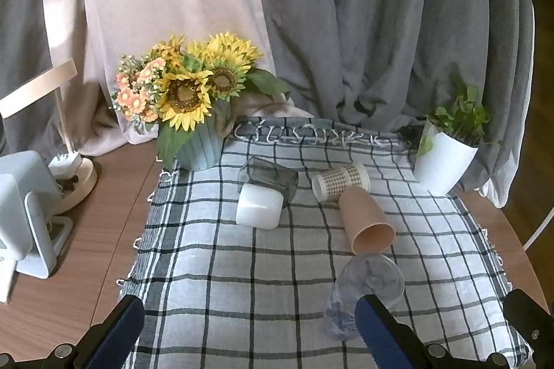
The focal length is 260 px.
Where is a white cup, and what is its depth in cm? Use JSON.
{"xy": [260, 204], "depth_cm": 38.2}
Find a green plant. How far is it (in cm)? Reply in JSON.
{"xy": [459, 126], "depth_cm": 35.9}
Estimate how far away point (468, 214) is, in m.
0.440
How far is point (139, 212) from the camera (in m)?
0.453
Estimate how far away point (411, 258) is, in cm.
37.9
